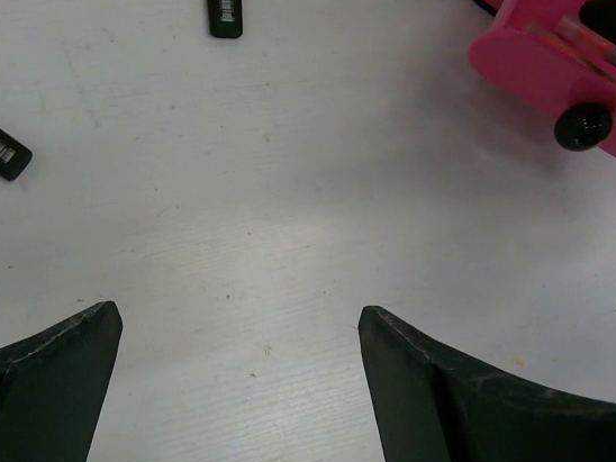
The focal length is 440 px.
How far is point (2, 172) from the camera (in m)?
0.272
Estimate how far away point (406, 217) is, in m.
0.335
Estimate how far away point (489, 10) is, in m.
0.373
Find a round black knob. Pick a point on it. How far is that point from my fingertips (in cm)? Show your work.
Where the fingertips would meet: pixel (237, 314), depth ≈ 14.9 cm
Round black knob: pixel (585, 125), depth ≈ 27.6 cm
Forward = object depth - fingertip depth = 27.6 - 14.9 = 12.7 cm
Right of the fingertips ≈ 21.5 cm
Down from the fingertips ≈ -10.5 cm
Distance = √(forward² + right² + down²) = √(12.7² + 21.5² + (-10.5)²) = 27.1 cm
